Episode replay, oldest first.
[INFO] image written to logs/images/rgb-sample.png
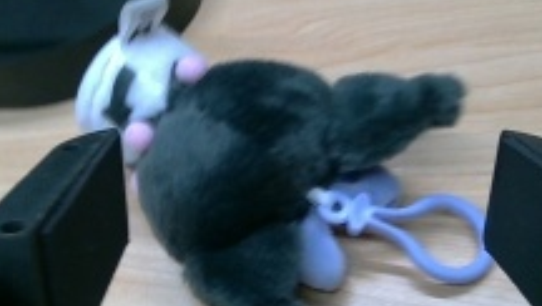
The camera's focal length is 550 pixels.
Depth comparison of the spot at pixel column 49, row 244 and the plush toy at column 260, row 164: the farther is the plush toy at column 260, row 164.
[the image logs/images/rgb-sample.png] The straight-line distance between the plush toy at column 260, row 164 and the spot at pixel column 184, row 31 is 16.7 centimetres.
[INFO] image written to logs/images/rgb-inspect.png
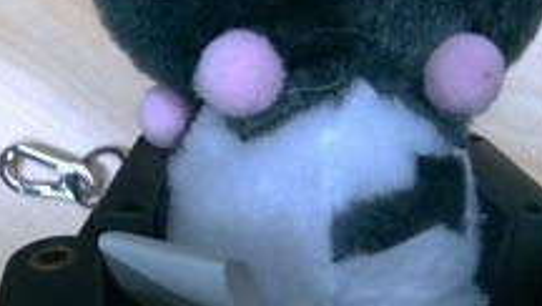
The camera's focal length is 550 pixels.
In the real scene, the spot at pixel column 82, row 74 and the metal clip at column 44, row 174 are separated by 5.1 centimetres, point to point.
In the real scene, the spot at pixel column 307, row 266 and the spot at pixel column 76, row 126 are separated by 21.4 centimetres, point to point.
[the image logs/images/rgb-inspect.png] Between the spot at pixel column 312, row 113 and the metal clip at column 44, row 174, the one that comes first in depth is the spot at pixel column 312, row 113.
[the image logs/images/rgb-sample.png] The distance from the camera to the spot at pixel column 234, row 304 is 13.5 centimetres.
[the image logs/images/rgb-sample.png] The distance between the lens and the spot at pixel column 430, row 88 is 15.4 centimetres.
